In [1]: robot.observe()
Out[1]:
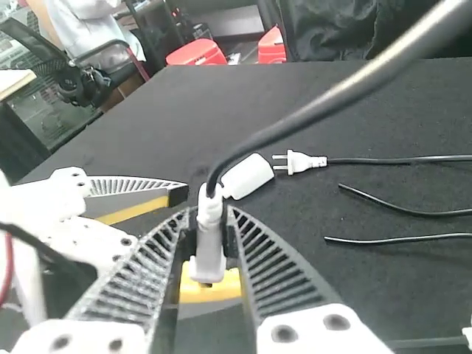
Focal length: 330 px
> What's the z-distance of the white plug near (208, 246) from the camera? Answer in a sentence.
The depth is 12.3cm.
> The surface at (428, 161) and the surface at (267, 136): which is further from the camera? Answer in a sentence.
The surface at (428, 161) is further.
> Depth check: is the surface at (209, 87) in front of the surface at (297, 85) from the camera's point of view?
nope
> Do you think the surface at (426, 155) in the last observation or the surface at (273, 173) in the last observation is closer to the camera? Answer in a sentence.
The surface at (426, 155) in the last observation is nearer the lens.
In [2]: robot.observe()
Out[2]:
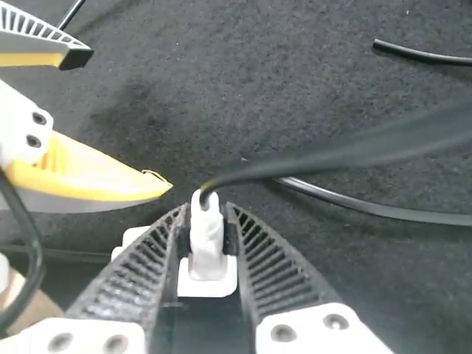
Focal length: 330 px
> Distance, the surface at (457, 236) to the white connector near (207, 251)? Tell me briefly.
Roughly 10.1cm.
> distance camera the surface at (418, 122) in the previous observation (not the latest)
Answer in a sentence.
It's 33.8cm away.
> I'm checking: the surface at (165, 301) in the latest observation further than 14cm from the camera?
nope
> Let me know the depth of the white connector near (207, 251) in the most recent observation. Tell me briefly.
Roughly 12.1cm from the viewpoint.
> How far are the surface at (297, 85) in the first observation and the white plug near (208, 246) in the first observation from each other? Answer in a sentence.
It's about 41.2cm.
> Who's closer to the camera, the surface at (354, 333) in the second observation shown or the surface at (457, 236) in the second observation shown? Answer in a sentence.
It looks like the surface at (354, 333) in the second observation shown is nearer.
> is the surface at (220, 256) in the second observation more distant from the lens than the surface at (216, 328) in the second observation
nope
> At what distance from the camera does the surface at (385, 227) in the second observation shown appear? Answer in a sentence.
Its depth is about 14.3cm.
